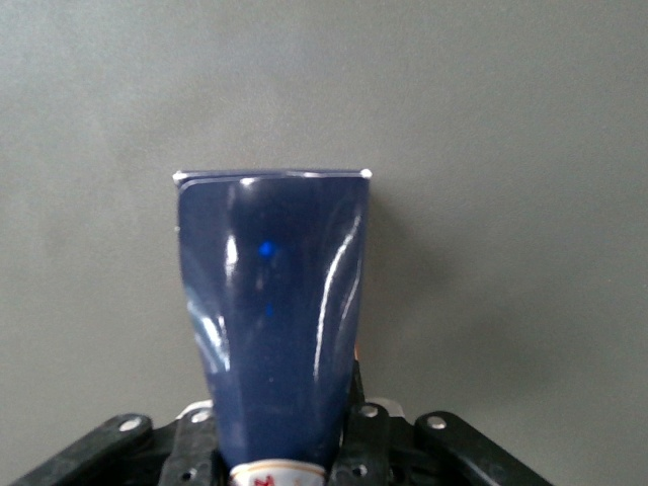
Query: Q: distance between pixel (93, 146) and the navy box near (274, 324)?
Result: 16.6 centimetres
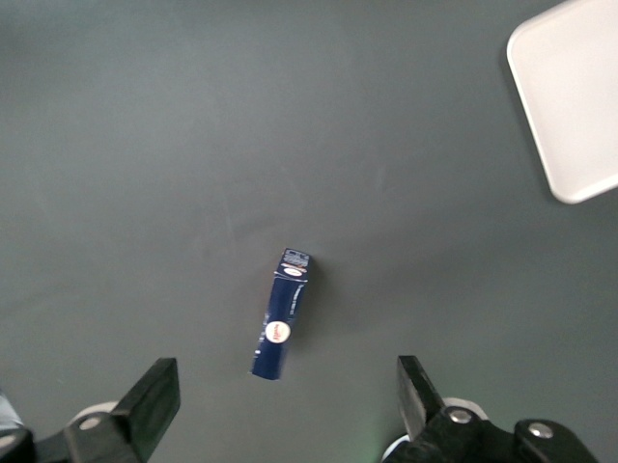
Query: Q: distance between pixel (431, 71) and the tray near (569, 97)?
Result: 19.6 centimetres
